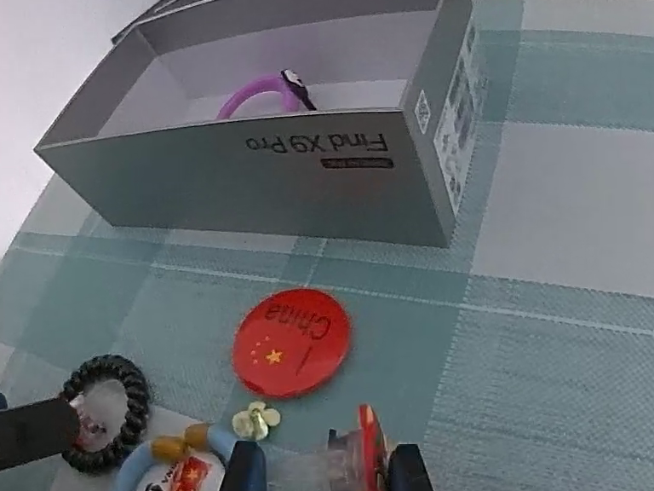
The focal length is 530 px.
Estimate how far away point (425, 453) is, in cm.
14.7
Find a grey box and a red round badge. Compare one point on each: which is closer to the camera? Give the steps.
Grey box: at (379, 44), depth ≈ 21.1 cm
Red round badge: at (294, 337), depth ≈ 17.6 cm
Depths: 17.6 < 21.1
Closer: red round badge
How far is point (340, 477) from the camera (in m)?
0.12
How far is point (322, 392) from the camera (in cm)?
16.9
